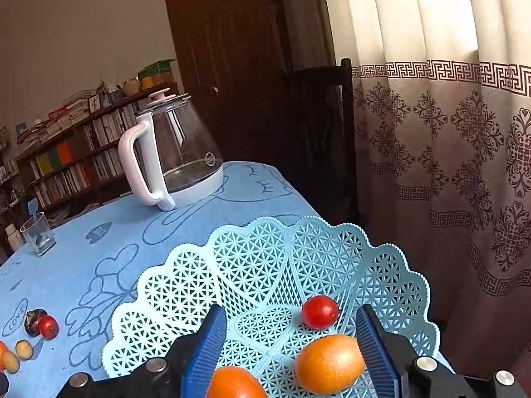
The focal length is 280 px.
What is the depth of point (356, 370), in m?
0.149
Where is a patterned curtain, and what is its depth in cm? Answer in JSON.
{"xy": [495, 147], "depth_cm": 40.0}
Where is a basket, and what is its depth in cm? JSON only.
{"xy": [210, 287], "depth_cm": 23.9}
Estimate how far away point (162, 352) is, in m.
0.180
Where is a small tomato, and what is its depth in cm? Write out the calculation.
Location: (320, 312)
Edges: (301, 312), (339, 312)
Apparent size = 339 − 301 = 38 px
Physical size ≈ 2.8 cm
Depth = focal length × physical size / apparent size = 280 × 2.8 / 38 = 20.6 cm
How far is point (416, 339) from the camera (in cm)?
14.4
